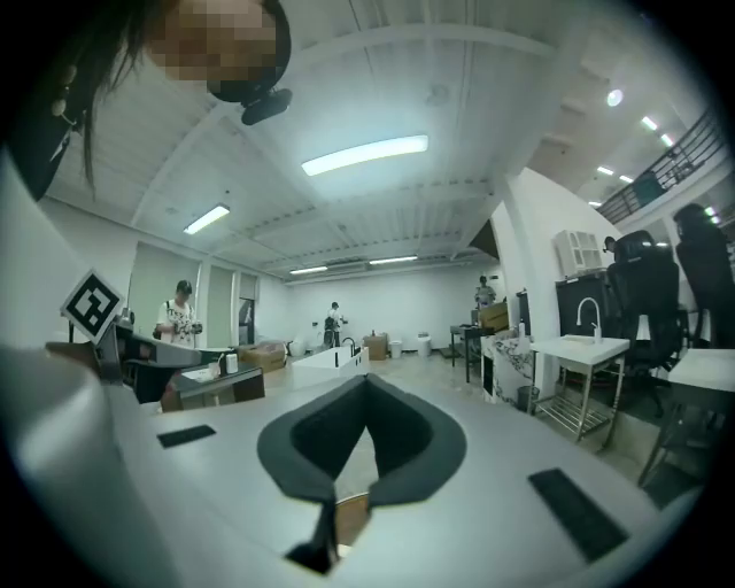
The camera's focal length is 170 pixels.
Operator: Please verify whether the lens is less than 27 feet from the point at [365, 238].
Robot: Yes
Operator: The point at [337, 171] — depth in feet? Just the number.
Robot: 6.0
Operator: If I drew a straight line from the point at [365, 238] to the point at [502, 327], how long would it be in feet? Just the number.
Robot: 10.1
